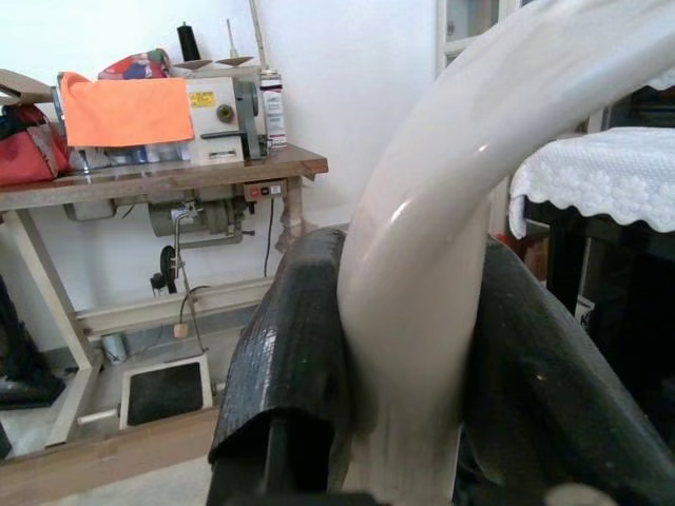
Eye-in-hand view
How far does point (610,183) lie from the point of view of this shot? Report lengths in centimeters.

74.4 cm

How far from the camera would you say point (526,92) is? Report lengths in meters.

0.069 m

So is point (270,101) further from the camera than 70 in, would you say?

no

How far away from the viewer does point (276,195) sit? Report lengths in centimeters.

108.6 cm

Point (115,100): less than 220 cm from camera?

yes

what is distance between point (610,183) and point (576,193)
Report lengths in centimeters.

6.7 cm

